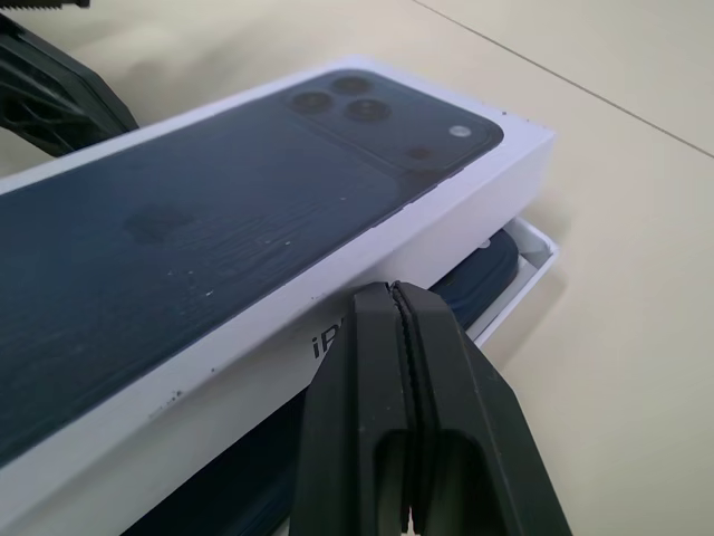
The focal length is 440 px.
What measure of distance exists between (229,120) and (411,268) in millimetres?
76

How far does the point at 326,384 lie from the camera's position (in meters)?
0.066

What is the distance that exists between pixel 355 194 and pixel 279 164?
25 millimetres

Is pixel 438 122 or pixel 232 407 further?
pixel 438 122

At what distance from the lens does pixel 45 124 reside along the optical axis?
14.5 cm

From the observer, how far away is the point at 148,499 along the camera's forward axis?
0.275 ft

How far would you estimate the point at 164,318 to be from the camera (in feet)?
0.273

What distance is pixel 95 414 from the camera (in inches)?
2.78

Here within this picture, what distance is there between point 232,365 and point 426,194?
0.062m

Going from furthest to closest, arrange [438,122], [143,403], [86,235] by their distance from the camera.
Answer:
[438,122], [86,235], [143,403]

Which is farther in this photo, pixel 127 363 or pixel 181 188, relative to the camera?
pixel 181 188

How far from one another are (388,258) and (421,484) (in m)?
0.048

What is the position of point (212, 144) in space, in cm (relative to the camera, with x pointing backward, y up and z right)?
(-12.6, 3.5, -4.0)

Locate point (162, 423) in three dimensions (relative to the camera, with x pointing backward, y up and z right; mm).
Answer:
(-74, -26, -32)

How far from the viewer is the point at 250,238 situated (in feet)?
0.324

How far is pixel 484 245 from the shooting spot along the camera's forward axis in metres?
0.149

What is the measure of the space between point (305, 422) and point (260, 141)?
0.091m

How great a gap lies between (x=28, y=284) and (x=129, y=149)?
51 millimetres

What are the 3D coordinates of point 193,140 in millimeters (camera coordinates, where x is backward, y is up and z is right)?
(-128, 37, -46)

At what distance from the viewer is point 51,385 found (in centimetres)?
7.4

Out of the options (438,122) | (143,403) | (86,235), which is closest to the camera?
(143,403)

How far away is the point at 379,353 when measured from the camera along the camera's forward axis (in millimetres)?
67

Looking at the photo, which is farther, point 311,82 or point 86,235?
point 311,82
